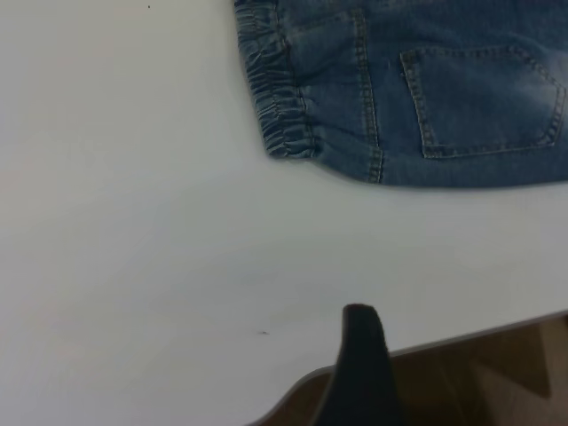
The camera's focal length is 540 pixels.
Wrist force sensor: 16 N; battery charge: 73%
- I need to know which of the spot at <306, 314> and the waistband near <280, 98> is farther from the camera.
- the waistband near <280, 98>
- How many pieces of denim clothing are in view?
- One
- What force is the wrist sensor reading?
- The wrist force sensor reads 16 N.
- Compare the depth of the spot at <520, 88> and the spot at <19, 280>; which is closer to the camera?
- the spot at <19, 280>
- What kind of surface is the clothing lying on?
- It is lying on a plain white tabletop.
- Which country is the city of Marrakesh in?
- Morocco
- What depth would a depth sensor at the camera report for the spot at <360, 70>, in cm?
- 49.7 centimeters
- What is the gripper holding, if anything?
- Nothing
